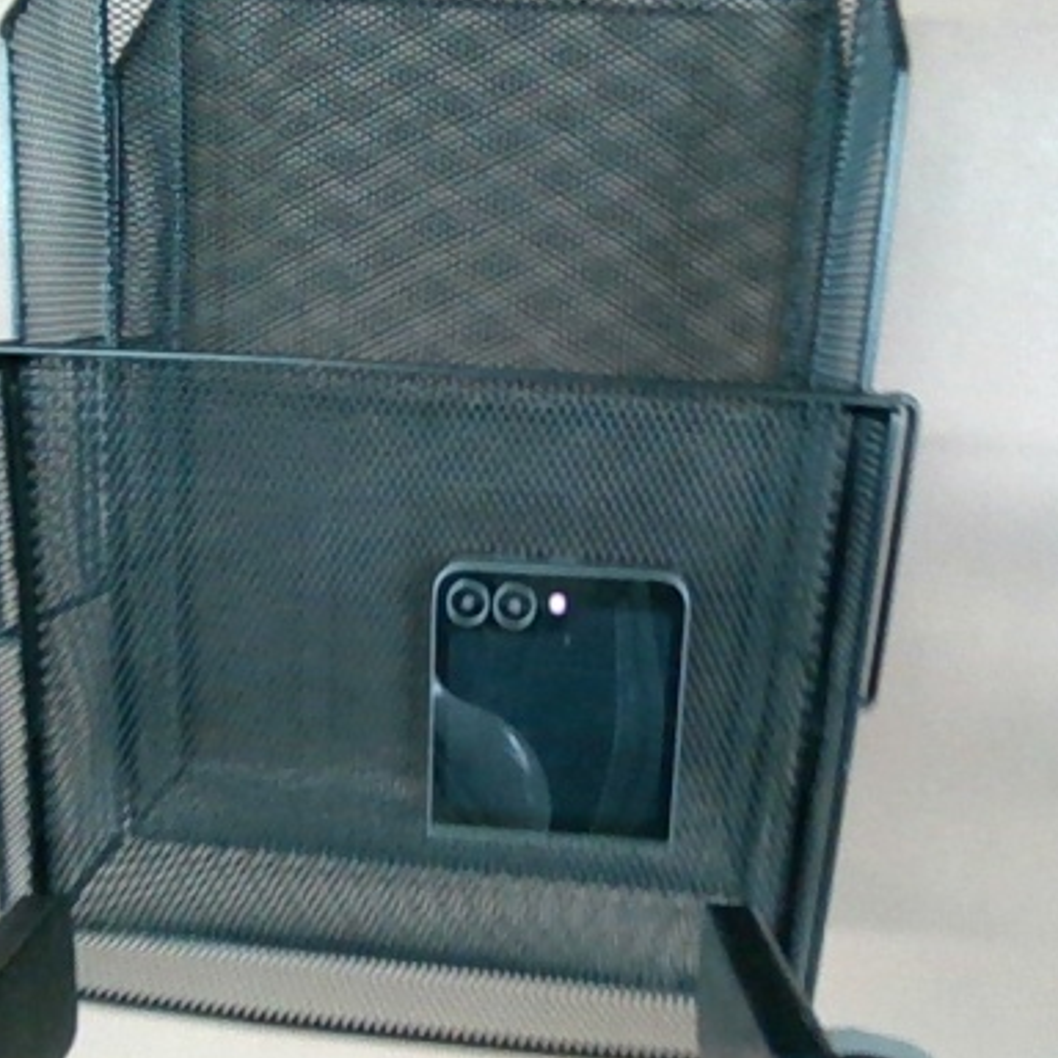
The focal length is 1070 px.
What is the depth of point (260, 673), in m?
0.454
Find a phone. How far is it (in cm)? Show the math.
Pixel: (555, 659)
Edges: (547, 834), (562, 567)
Size in pixels = √((562 - 547)² + (834 - 567)²) = 267 px
Real size ≈ 8.0 cm
Distance from the camera = focal length × real size / size in pixels = 1070 × 8.0 / 267 = 32.1 cm
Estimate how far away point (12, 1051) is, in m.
0.129
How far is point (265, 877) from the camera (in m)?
0.390
